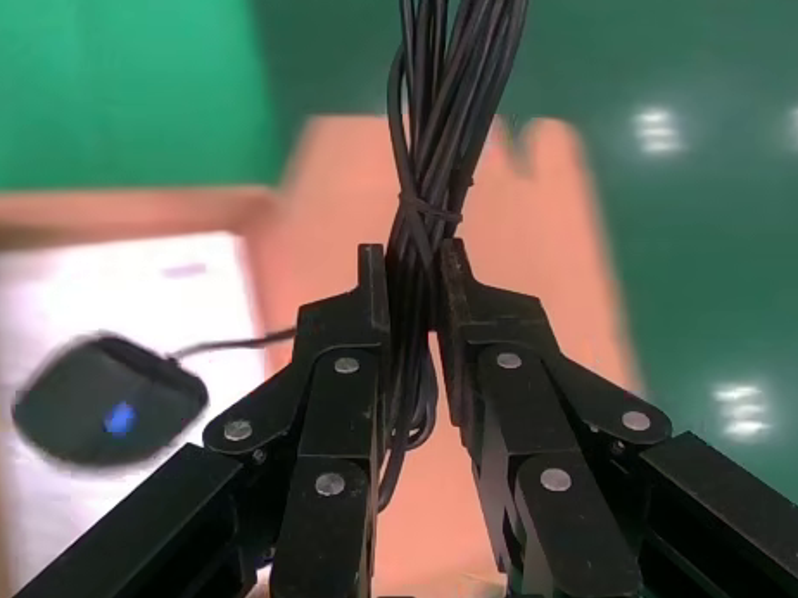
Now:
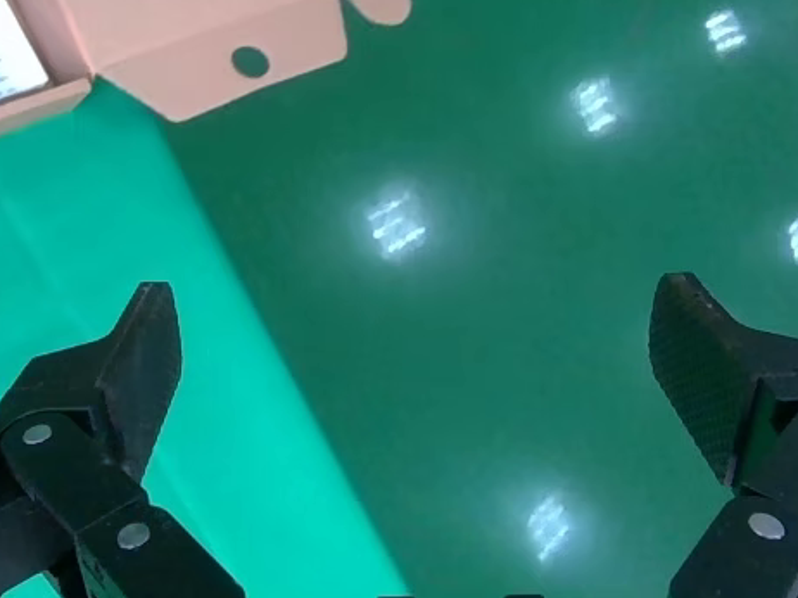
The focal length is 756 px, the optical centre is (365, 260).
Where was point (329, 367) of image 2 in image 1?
out of view
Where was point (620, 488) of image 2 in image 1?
out of view
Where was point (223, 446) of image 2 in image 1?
out of view
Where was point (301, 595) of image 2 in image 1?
out of view
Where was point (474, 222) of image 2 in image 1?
out of view
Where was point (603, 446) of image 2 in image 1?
out of view
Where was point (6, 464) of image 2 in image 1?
on the gripper
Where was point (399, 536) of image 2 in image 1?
out of view
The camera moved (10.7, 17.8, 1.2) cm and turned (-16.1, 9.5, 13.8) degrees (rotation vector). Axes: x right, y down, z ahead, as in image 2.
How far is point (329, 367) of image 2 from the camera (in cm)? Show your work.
In image 1: out of view, so can't triangulate
Depth by eye ≈ 54.5 cm
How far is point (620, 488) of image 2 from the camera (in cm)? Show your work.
In image 1: out of view, so can't triangulate
Depth by eye ≈ 69.9 cm
